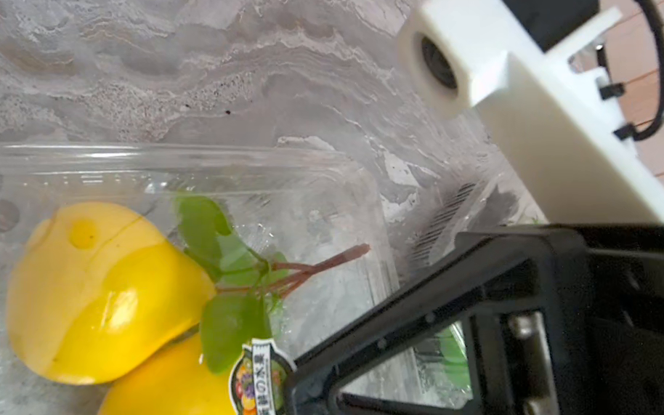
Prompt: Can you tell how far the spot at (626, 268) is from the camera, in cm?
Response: Roughly 12.5 cm from the viewpoint.

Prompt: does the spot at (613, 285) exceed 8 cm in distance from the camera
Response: yes

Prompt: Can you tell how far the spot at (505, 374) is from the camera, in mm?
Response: I'd say 135 mm.

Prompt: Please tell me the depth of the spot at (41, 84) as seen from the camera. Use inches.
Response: About 8.0 in.

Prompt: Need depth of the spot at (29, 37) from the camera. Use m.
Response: Around 0.204 m.

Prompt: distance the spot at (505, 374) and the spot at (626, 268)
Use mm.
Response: ~40 mm

